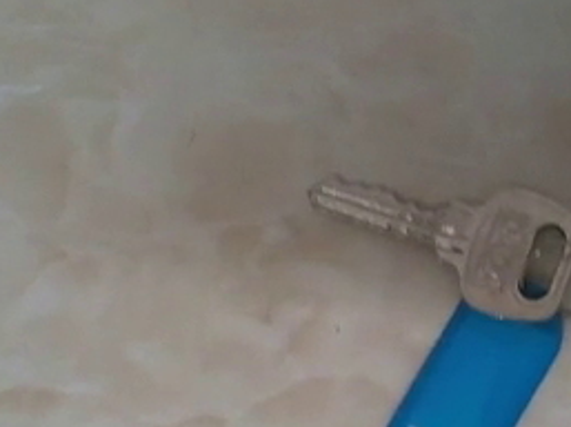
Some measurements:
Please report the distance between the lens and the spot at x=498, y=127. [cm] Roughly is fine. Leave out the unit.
17
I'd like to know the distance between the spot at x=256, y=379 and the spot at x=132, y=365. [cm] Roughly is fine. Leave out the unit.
3
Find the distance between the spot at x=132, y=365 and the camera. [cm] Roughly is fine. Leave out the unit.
19
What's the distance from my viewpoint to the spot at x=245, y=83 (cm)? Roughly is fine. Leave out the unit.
18
